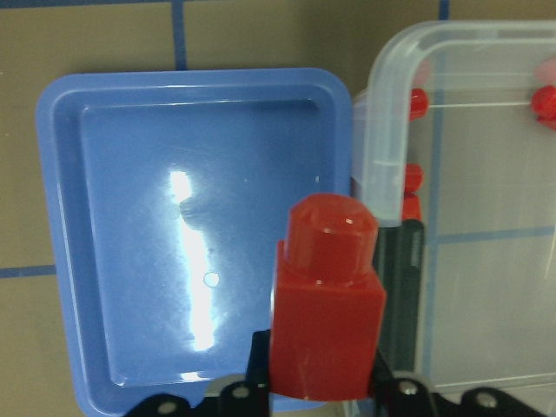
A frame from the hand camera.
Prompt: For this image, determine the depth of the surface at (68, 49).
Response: Looks like 34.1 cm.

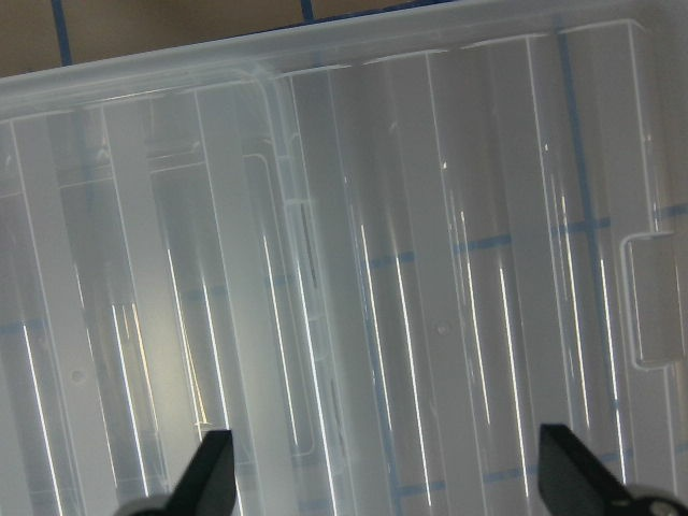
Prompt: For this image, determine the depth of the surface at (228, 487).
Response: Looks like 13.9 cm.

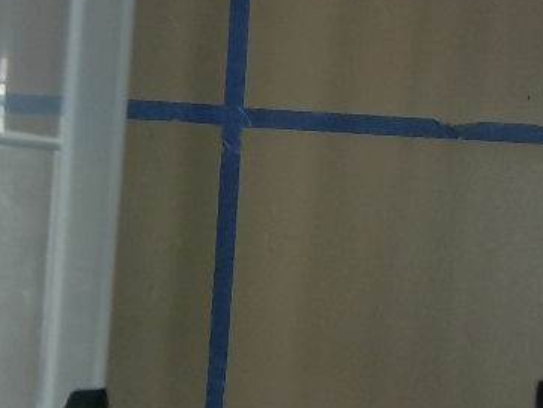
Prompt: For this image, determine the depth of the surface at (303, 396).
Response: Looks like 38.0 cm.

